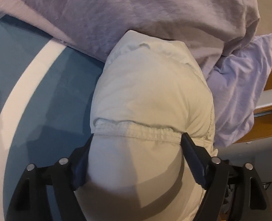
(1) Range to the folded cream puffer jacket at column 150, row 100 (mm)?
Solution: 96 millimeters
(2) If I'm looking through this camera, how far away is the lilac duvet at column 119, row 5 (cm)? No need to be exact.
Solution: 10 centimeters
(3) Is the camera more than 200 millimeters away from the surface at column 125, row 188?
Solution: No
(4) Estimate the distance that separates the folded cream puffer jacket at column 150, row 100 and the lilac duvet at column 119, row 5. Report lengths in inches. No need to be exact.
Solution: 4 inches
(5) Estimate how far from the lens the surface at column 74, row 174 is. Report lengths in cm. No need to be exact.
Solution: 7 centimeters
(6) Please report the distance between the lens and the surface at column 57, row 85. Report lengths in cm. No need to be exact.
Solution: 15 centimeters
